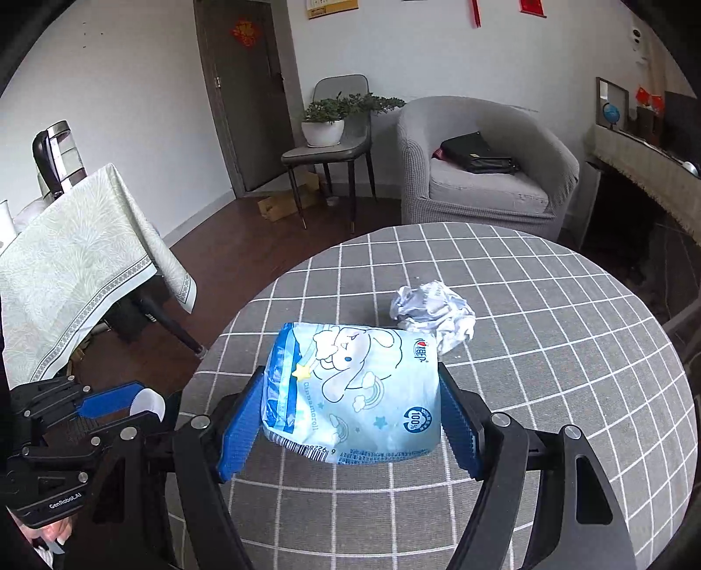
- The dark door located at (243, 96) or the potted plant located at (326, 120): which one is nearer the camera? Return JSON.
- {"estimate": "potted plant"}
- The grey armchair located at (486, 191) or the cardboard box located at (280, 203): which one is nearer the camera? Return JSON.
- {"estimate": "grey armchair"}
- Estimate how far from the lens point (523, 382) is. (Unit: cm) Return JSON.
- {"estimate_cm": 15.5}
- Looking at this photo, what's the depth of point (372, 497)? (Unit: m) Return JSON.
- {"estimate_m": 0.119}
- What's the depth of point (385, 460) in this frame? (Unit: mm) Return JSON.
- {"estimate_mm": 89}
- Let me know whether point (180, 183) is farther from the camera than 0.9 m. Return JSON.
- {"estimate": true}
